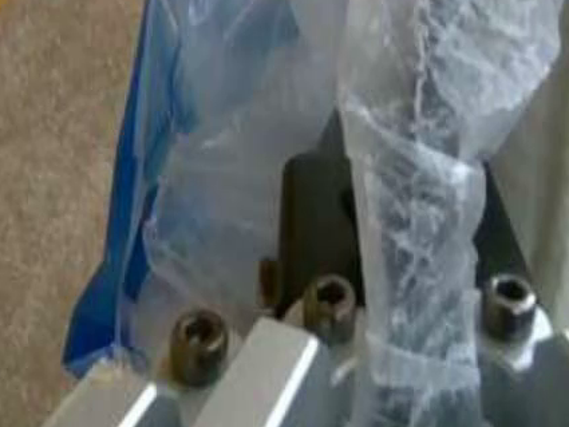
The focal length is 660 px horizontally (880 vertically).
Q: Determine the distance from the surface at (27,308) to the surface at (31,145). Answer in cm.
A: ~9.1cm.
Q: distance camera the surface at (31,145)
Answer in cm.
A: ~44.7cm.
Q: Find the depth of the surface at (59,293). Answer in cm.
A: ~41.2cm.
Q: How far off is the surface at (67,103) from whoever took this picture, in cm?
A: ~46.7cm.
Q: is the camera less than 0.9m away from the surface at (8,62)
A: Yep.
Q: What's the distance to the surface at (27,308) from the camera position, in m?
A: ~0.403m.
